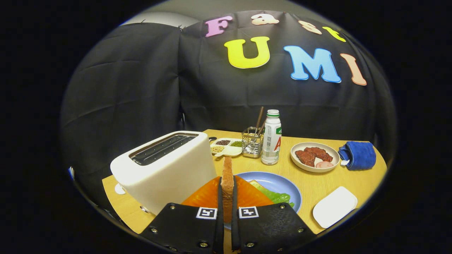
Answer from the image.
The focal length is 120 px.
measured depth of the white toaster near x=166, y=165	0.135 m.
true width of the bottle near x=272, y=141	0.054 m.
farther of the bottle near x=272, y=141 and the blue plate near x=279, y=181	The bottle.
